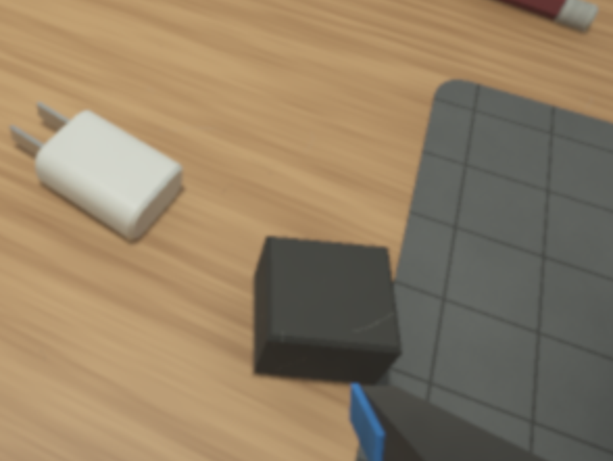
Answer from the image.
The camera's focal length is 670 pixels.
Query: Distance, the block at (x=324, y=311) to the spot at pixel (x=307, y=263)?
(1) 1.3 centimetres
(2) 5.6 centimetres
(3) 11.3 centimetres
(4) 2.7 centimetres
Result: (1)
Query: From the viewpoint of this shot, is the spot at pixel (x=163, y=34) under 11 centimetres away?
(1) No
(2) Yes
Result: (1)
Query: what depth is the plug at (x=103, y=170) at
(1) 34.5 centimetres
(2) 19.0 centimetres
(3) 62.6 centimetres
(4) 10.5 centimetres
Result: (2)
